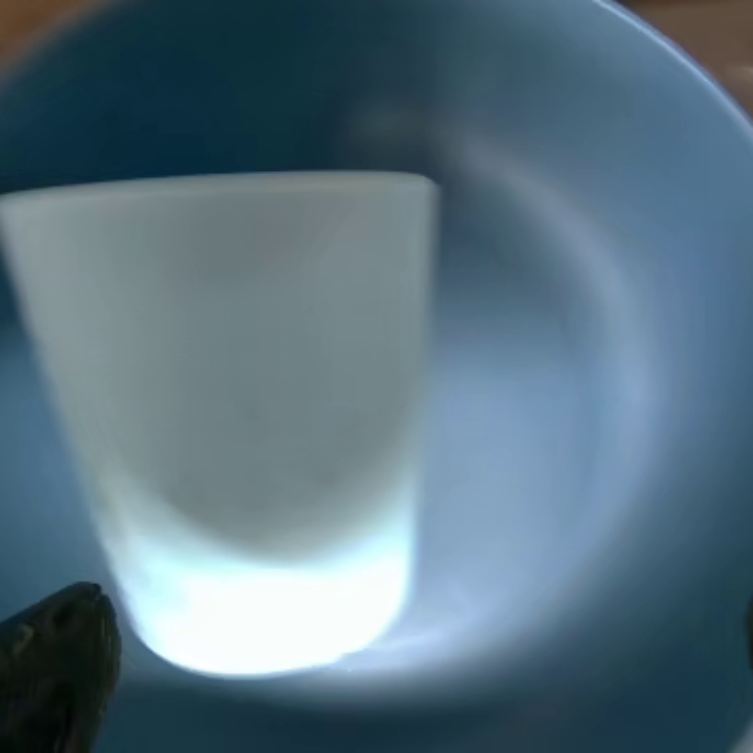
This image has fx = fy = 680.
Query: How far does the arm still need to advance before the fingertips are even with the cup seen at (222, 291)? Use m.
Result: 0.025 m
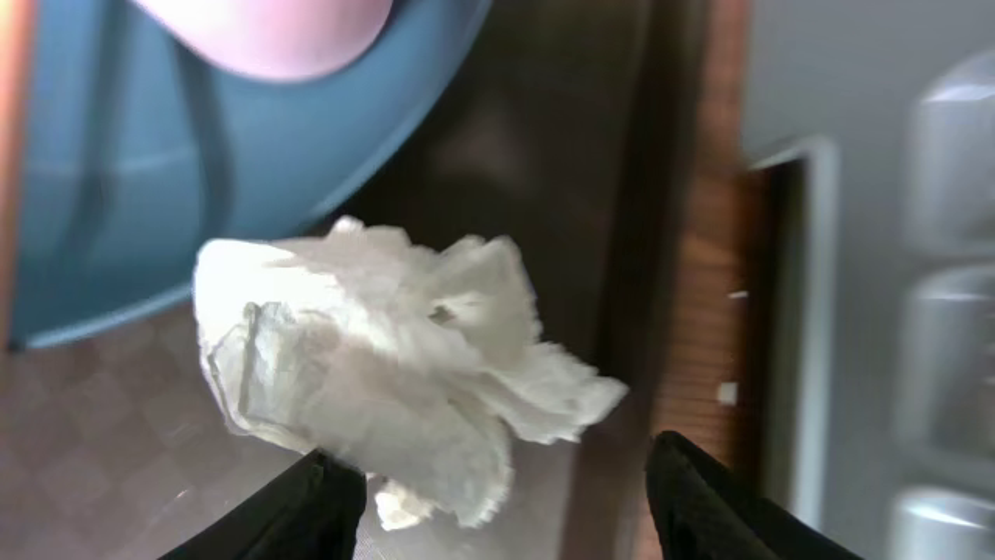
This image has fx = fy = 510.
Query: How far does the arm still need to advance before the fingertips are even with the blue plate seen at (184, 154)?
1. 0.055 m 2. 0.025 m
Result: 1.
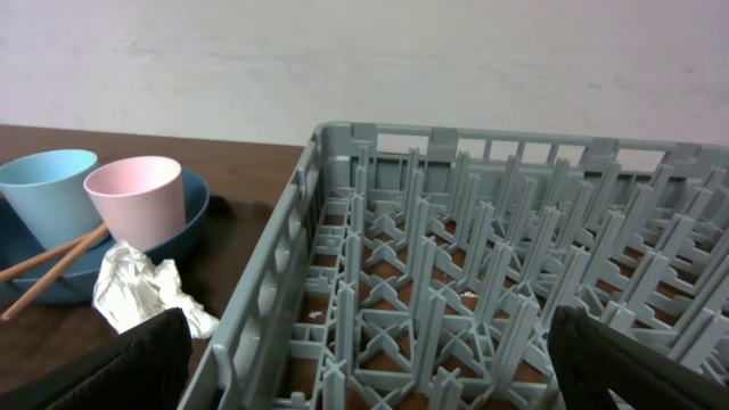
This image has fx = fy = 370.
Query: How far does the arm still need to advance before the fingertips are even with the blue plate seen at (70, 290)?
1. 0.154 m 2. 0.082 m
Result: 1.
